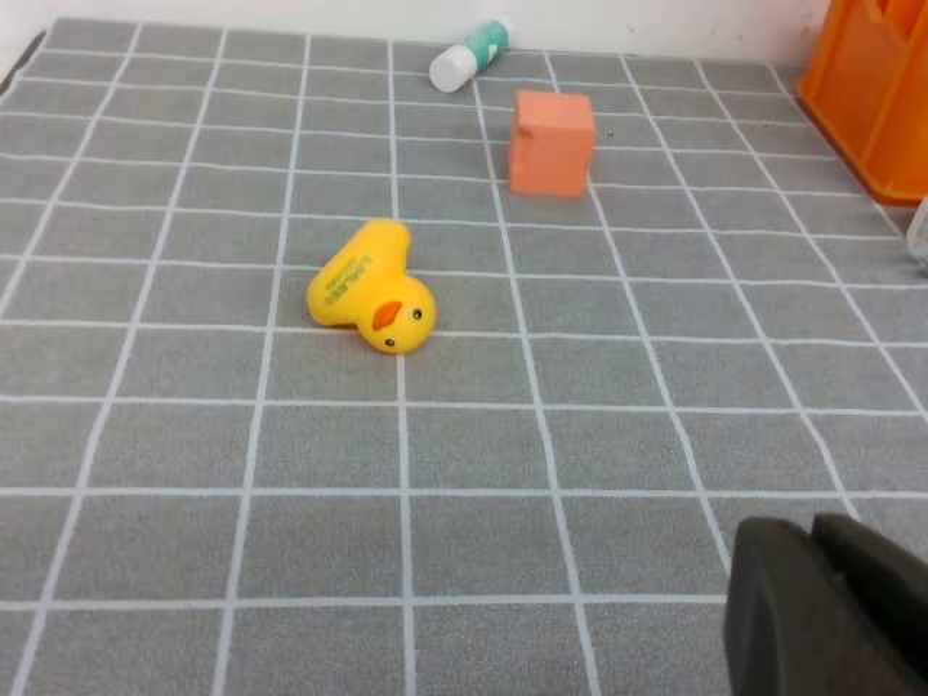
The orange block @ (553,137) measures 39 millimeters across.
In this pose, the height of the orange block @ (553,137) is 38 millimeters.
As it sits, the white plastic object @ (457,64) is 19 millimeters tall.
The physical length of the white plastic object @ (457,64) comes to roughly 28 millimeters.
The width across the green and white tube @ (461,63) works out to 20 millimeters.
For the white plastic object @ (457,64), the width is 20 millimeters.
